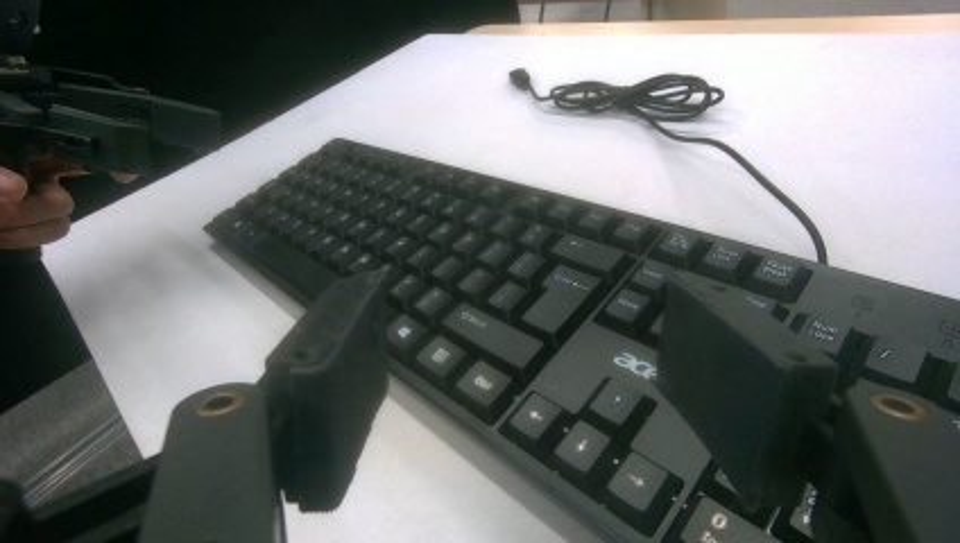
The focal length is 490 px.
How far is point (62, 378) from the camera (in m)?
1.272
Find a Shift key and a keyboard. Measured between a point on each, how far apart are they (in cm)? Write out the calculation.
Shift key: pixel (501, 342), depth ≈ 19.3 cm
Keyboard: pixel (530, 268), depth ≈ 21.7 cm
Gap in the image plane ≈ 3.3 cm
Depth gap = 21.7 - 19.3 = 2.4 cm
Distance = √(gap in the image plane² + depth gap²) = √(3.3² + 2.4²) = 4.1 cm
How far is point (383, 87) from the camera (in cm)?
54.0
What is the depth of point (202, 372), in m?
0.256
